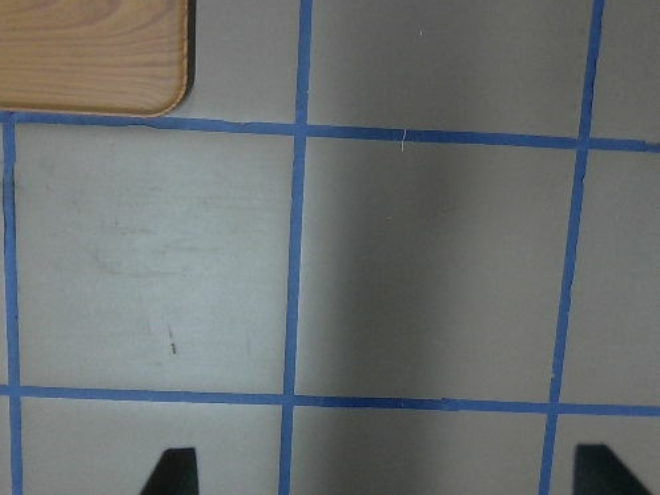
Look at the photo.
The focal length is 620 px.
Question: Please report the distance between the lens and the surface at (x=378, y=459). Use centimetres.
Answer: around 56.5cm

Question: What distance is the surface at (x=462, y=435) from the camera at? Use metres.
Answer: around 0.563m

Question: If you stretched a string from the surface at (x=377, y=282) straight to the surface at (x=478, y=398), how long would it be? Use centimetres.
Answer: around 14.2cm

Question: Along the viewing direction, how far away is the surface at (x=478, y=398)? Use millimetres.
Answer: around 557mm

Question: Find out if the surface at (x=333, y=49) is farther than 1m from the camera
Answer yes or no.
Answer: no

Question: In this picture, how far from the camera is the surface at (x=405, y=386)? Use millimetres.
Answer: around 554mm

